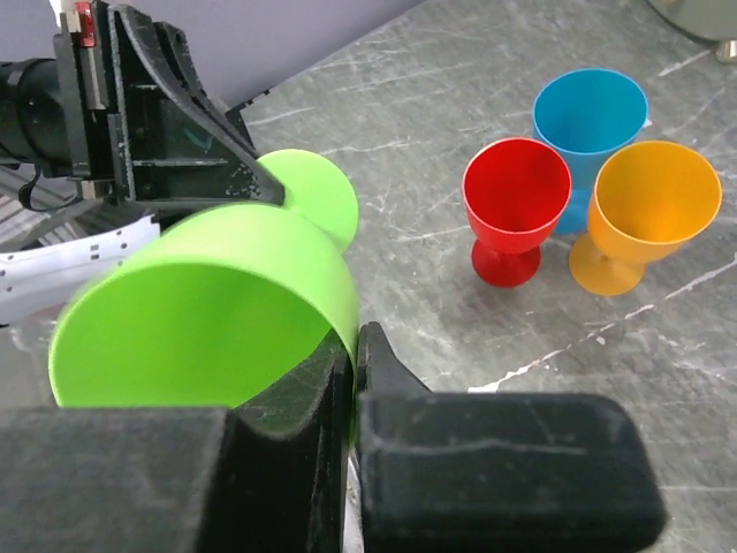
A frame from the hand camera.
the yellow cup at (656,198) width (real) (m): 0.08
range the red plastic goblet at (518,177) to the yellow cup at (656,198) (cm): 11
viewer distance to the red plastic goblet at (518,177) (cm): 40
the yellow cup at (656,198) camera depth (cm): 38
